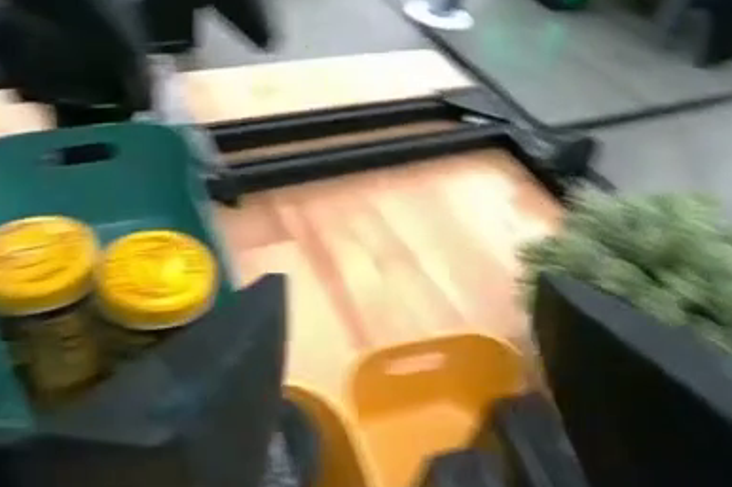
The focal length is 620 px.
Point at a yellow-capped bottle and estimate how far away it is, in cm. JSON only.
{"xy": [36, 254], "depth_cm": 27.8}
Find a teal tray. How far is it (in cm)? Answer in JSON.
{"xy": [107, 175], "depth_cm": 42.0}
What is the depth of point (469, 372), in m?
0.359
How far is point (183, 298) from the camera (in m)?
0.277
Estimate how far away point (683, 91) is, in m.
2.676
